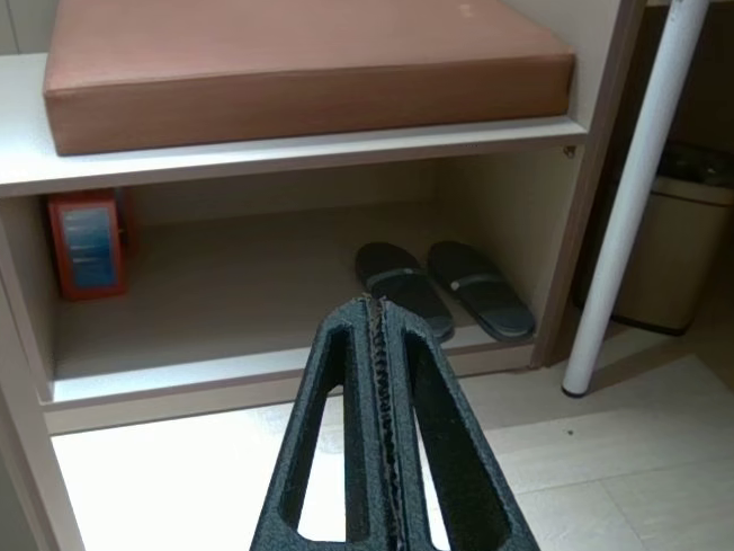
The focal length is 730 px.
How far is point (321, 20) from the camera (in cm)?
106.3
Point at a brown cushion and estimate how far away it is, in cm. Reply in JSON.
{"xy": [200, 63], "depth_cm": 92.7}
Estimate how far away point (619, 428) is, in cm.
116.1
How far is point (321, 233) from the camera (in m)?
1.478
